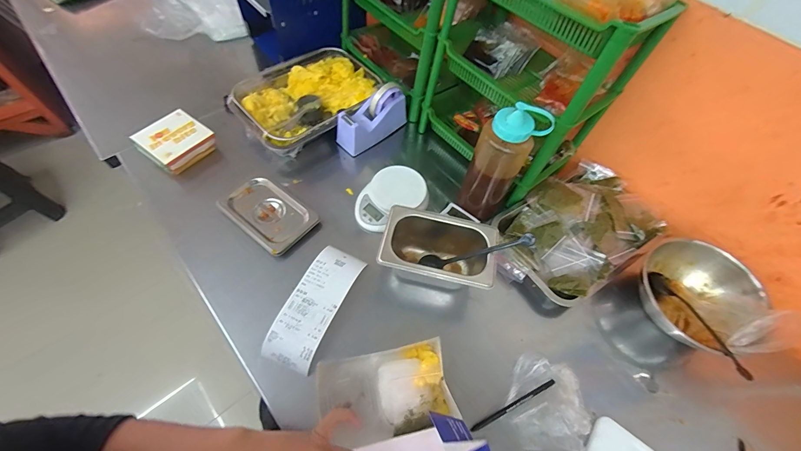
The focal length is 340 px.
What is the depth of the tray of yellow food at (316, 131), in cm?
76.0
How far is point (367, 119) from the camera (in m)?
0.689
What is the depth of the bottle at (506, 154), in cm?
58.0
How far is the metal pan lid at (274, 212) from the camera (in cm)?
62.1
